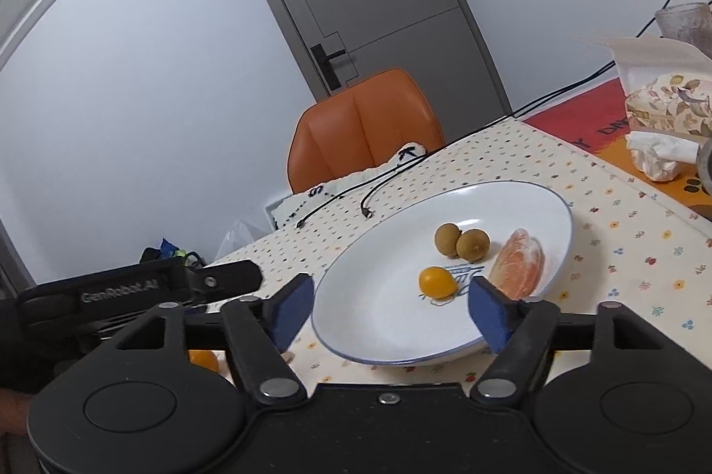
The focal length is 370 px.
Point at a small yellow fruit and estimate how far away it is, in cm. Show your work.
Position in the image: (437, 282)
Opposite edges: (429, 267), (444, 298)
Span in pixels = √((444 - 429)² + (298 - 267)²) = 34 px
Physical span ≈ 2.6 cm
Distance from the camera = focal length · physical span / span in pixels = 370 · 2.6 / 34 = 28.3 cm
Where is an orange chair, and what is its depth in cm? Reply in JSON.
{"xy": [363, 123], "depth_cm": 102.3}
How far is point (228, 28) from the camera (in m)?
1.571
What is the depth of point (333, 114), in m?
1.043
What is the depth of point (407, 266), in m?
0.326
